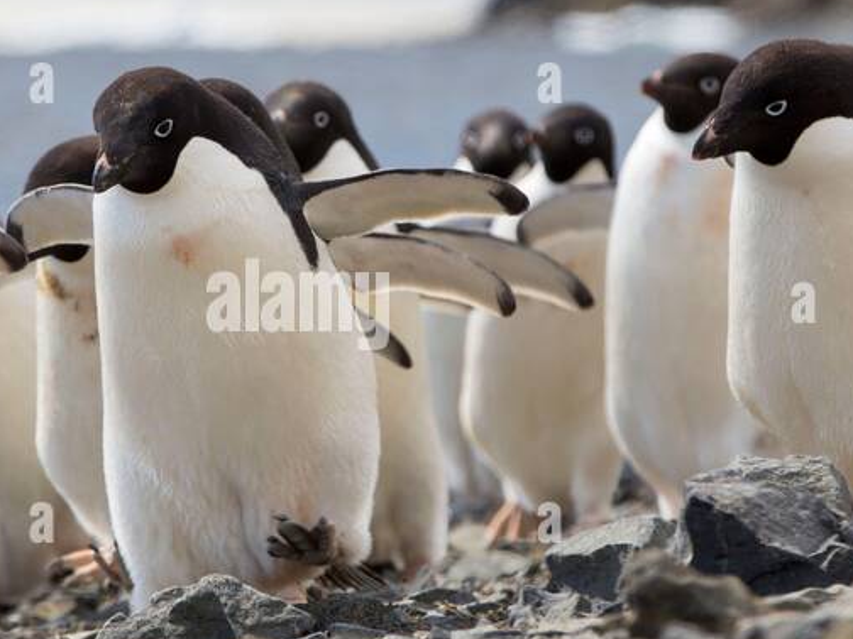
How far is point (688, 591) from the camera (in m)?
4.484
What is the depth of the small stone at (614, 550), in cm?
578.9
